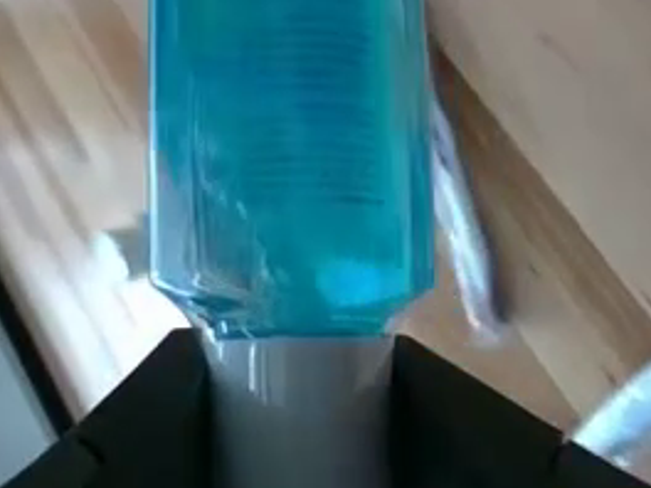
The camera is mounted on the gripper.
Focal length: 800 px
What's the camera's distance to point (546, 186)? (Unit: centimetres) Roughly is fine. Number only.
29
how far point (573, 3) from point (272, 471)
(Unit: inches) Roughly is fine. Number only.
9
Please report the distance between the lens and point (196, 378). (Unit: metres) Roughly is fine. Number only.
0.09
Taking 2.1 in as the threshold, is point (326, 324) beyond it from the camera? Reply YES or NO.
YES
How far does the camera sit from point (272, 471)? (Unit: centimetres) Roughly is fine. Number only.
9
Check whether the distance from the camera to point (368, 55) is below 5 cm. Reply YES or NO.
NO
